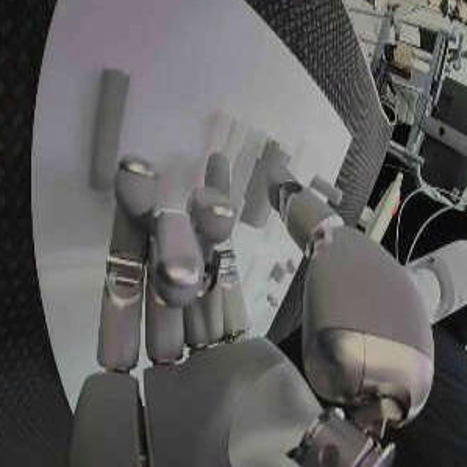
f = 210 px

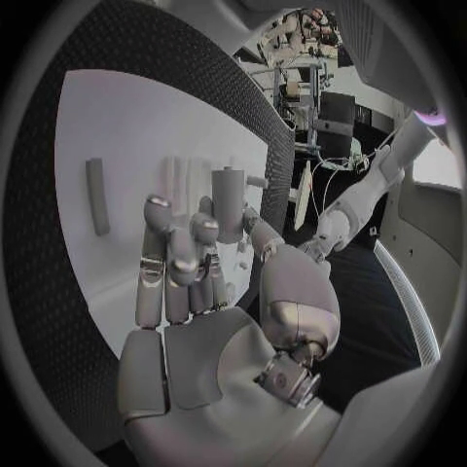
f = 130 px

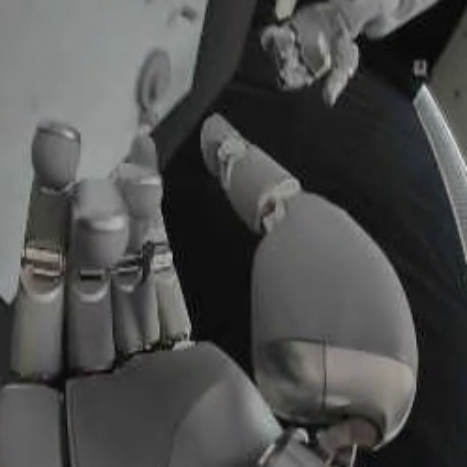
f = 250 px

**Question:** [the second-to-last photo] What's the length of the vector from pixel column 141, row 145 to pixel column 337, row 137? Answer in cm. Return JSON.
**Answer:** {"estimate_cm": 130.0}

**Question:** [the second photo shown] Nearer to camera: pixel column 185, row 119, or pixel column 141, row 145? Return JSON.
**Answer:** {"estimate": "pixel column 141, row 145"}

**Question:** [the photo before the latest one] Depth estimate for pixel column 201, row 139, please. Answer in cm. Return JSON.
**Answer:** {"estimate_cm": 15.6}

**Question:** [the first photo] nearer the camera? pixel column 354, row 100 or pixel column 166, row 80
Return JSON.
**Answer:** {"estimate": "pixel column 166, row 80"}

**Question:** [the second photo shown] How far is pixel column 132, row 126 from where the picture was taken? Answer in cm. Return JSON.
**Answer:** {"estimate_cm": 8.7}

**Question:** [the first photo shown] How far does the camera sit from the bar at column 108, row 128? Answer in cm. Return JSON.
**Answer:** {"estimate_cm": 9.0}

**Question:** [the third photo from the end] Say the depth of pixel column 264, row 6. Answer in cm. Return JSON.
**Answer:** {"estimate_cm": 12.1}

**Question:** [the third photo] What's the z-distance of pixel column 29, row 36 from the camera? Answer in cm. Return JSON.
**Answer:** {"estimate_cm": 10.4}

